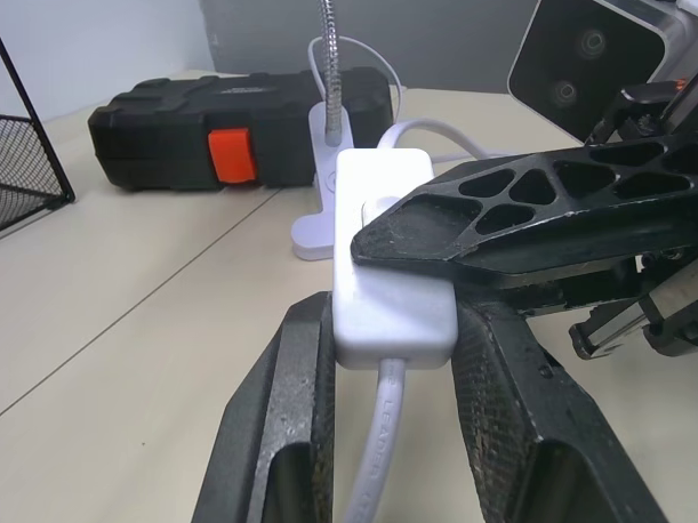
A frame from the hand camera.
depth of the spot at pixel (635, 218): 83 mm
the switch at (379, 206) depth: 95 mm
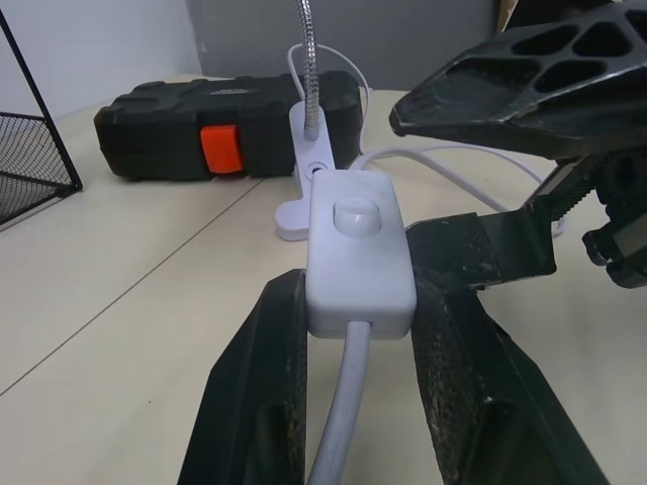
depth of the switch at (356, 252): 92 mm
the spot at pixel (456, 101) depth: 79 mm
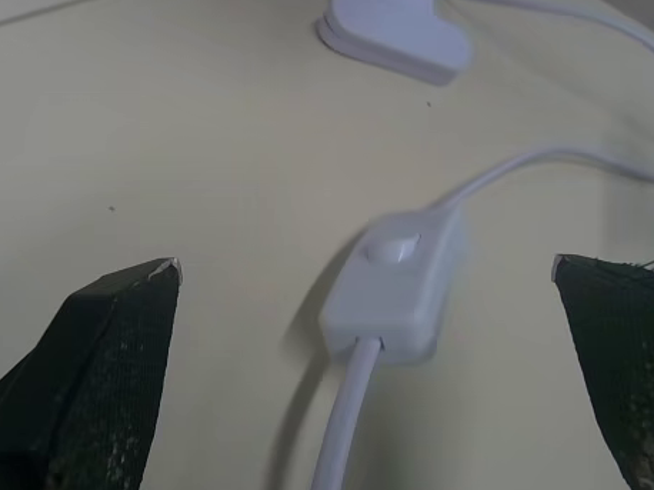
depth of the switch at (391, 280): 135 mm
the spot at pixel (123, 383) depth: 76 mm
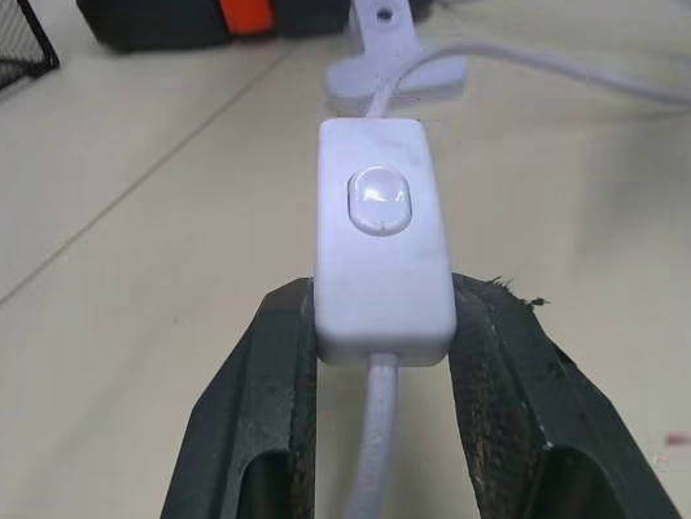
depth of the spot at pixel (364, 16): 258 mm
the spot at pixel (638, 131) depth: 221 mm
